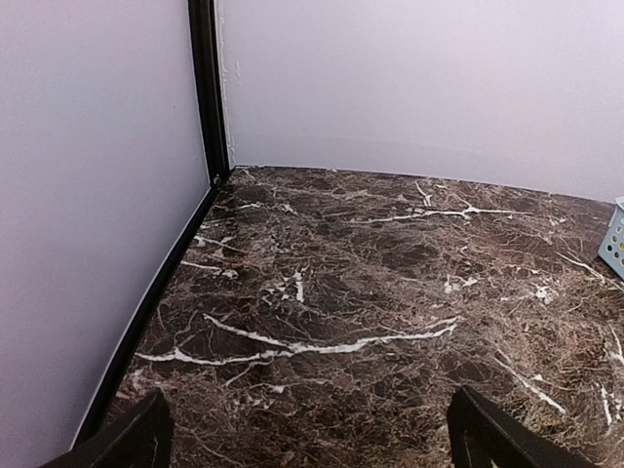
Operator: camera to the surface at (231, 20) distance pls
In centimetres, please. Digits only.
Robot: 42.4
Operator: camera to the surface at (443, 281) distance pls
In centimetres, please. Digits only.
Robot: 31.9
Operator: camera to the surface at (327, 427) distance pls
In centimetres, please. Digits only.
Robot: 20.8
